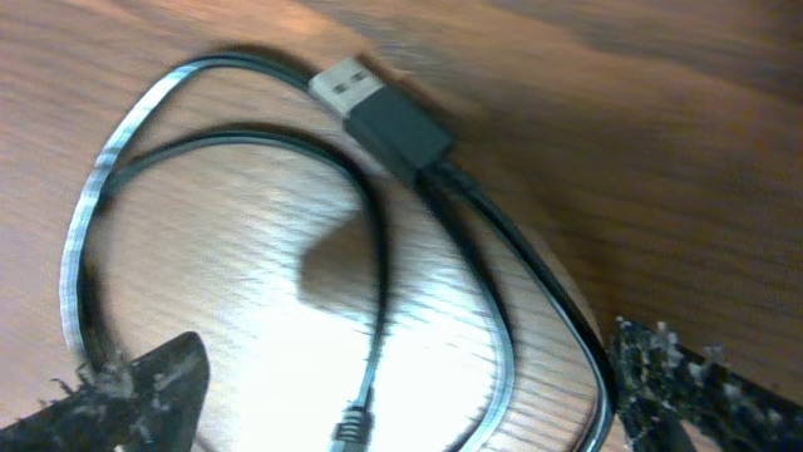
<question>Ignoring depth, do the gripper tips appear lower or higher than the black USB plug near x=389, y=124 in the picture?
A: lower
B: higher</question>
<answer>A</answer>
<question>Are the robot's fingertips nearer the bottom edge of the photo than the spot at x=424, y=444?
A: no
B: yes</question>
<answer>A</answer>
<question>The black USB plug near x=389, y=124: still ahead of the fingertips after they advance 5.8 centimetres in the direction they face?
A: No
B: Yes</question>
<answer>A</answer>
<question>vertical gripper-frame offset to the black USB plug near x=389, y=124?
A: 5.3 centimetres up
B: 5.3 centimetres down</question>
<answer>A</answer>
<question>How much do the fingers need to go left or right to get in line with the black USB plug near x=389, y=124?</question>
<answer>0.2 centimetres to the left</answer>
